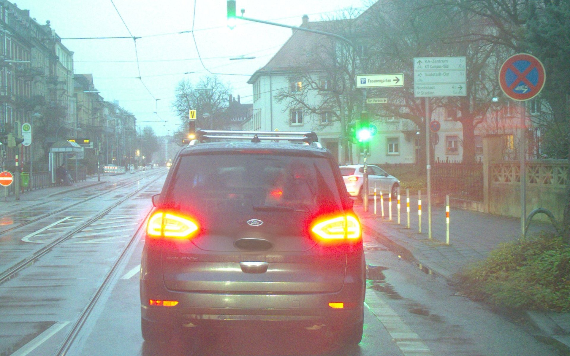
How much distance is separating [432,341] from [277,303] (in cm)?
239

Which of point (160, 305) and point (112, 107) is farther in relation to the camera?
point (112, 107)

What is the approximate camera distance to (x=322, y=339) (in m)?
7.80

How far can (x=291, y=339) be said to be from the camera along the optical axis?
751 centimetres

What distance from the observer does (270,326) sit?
24.5 feet

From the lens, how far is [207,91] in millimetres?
44160

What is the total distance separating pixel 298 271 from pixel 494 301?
16.6 ft

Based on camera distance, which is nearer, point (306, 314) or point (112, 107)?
point (306, 314)

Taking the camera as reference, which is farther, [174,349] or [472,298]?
[472,298]

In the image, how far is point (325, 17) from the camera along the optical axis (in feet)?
103

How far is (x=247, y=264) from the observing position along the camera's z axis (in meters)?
7.50

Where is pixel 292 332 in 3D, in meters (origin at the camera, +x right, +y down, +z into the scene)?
(0.07, 1.16, 7.51)

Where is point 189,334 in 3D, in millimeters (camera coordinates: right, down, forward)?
(-692, 1181, 7542)

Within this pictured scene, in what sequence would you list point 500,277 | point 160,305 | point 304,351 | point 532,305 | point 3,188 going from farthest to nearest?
point 3,188 > point 500,277 > point 532,305 > point 304,351 > point 160,305

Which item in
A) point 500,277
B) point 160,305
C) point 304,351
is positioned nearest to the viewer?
point 160,305

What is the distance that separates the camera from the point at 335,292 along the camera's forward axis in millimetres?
7552

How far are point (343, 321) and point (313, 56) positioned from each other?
24.3m

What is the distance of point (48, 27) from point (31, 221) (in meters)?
8.11

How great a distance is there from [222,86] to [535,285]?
111 feet

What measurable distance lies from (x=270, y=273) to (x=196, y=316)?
64 cm

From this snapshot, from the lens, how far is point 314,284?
24.7 ft

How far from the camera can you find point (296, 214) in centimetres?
773

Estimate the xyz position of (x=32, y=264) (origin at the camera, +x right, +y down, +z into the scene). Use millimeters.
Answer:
(-10509, 3733, 42613)
